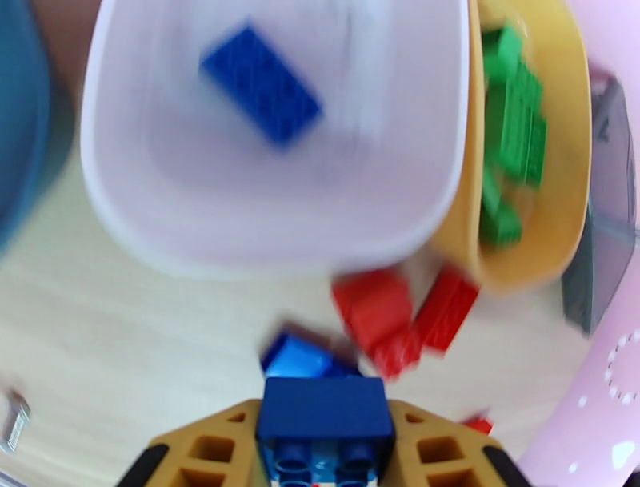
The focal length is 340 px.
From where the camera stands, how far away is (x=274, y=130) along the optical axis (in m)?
0.154

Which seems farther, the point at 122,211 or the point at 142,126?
the point at 142,126

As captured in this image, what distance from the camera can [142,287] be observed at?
17.1 centimetres

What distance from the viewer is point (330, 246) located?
0.138 meters

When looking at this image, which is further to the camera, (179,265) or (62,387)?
(62,387)

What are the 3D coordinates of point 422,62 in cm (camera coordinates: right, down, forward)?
(5.4, -10.1, 15.4)

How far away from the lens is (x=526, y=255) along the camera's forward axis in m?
0.230

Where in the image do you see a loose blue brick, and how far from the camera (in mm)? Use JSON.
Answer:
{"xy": [261, 83], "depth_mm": 144}

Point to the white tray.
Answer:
[104, 217]

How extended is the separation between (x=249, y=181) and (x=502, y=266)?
0.178 meters

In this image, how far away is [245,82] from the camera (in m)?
0.140

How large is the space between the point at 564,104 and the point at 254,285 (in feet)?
0.960

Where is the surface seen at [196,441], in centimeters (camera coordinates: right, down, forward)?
(-3.0, 4.5, 6.5)

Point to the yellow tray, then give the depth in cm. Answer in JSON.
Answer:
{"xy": [553, 240], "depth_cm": 24.2}

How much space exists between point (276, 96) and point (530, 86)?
21.1cm

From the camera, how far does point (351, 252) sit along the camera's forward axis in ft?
0.454

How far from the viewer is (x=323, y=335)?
0.743 feet

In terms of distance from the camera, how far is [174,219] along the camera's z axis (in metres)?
0.125

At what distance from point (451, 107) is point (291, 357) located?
0.170 m

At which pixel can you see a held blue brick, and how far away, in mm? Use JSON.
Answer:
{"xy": [323, 409], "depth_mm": 74}

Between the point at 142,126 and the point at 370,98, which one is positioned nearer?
the point at 142,126
